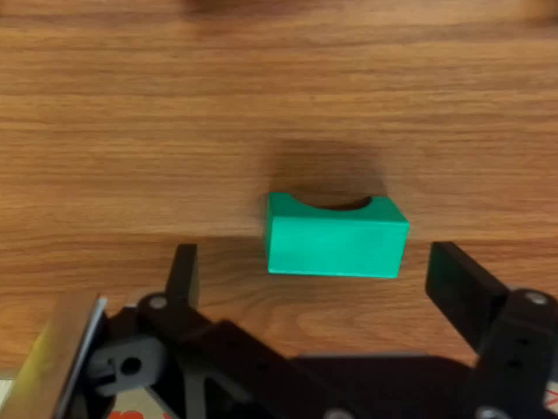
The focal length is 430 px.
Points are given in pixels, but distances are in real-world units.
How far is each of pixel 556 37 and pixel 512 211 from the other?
8.0 centimetres

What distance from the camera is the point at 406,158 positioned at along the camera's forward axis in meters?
0.21

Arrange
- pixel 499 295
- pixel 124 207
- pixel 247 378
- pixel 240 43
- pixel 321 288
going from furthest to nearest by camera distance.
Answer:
pixel 321 288 > pixel 124 207 > pixel 240 43 > pixel 499 295 > pixel 247 378

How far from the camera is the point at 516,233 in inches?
8.91

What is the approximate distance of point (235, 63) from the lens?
0.18m

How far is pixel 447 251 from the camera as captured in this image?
0.15m

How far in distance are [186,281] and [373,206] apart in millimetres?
107

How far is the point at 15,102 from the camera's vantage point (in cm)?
18.4

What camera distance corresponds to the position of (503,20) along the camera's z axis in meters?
0.18

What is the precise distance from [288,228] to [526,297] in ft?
0.30

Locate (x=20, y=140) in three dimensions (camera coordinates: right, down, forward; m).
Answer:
(-0.121, -0.032, 0.191)

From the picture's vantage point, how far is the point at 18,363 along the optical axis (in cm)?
24.8

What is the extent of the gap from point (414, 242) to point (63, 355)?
180 millimetres

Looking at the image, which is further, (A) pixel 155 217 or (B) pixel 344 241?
(A) pixel 155 217

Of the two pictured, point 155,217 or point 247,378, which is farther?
point 155,217

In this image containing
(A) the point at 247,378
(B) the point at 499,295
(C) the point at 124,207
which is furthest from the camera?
(C) the point at 124,207

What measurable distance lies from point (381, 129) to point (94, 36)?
132 millimetres

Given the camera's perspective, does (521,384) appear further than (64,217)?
No

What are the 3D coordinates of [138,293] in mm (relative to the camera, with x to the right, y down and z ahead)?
(-78, 46, 230)

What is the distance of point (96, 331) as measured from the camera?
0.10m

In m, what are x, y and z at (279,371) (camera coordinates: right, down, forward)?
(0.000, 0.031, 0.081)

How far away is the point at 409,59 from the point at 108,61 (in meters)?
0.13

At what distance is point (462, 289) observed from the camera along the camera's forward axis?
0.457ft
